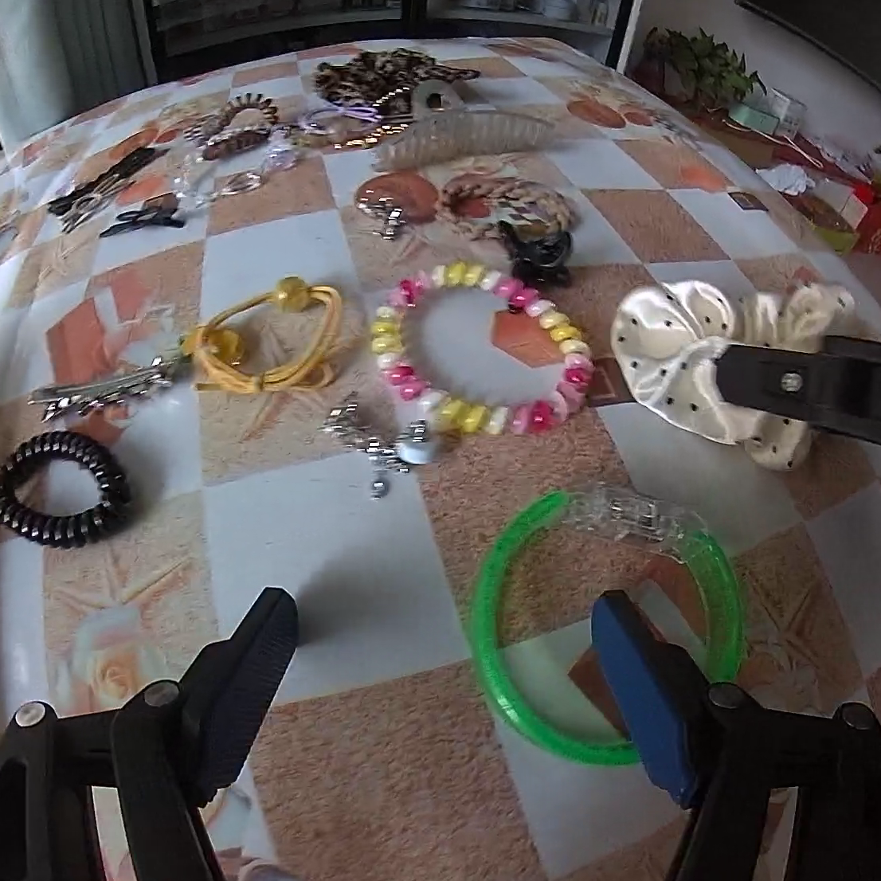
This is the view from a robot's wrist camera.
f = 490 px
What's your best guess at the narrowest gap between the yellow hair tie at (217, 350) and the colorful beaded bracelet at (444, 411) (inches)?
Around 0.4 inches.
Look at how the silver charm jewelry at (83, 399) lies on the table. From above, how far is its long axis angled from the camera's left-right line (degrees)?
Around 10 deg.
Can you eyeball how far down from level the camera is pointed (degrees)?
Around 59 deg.
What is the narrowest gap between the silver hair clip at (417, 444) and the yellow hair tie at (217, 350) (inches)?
Around 0.4 inches.
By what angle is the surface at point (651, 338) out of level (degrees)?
Around 44 deg.
